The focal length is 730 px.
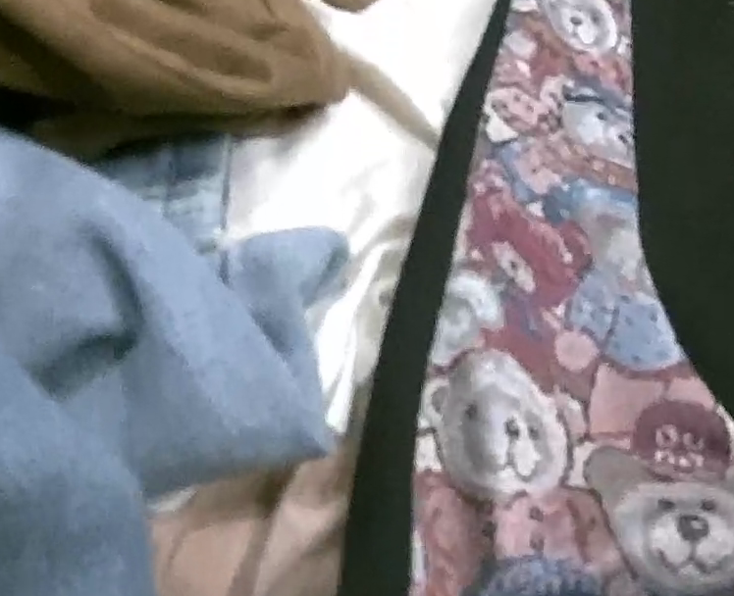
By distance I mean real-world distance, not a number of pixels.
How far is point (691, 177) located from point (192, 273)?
169 millimetres

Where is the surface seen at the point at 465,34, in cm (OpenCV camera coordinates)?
(3.9, -11.0, 28.3)

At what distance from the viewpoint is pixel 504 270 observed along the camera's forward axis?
0.203m

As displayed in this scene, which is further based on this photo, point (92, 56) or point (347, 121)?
point (347, 121)

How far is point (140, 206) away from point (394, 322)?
71 mm

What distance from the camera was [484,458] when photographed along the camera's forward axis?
6.67 inches

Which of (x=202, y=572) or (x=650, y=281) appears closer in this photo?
(x=202, y=572)

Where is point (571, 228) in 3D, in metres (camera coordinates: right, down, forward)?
(0.061, -0.022, 0.213)

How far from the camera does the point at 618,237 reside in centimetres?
21.3

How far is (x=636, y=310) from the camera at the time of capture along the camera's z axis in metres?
0.199

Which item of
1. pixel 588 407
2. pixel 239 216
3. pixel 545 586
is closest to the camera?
pixel 545 586

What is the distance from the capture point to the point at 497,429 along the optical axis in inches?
6.85

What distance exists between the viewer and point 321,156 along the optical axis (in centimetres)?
23.4

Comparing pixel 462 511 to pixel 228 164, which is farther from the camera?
pixel 228 164

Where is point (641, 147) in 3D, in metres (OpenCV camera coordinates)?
(0.094, -0.056, 0.237)

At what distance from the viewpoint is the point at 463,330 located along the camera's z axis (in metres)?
0.190

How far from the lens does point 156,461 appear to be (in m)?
0.150

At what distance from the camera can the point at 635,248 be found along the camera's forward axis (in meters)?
0.211

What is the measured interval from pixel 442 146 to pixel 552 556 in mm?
130

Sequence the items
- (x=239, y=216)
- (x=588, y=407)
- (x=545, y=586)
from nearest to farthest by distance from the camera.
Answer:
(x=545, y=586) < (x=588, y=407) < (x=239, y=216)

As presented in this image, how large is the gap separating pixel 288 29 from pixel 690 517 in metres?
0.179

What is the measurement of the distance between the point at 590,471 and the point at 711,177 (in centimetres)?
12.5

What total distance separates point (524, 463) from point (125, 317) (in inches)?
3.93
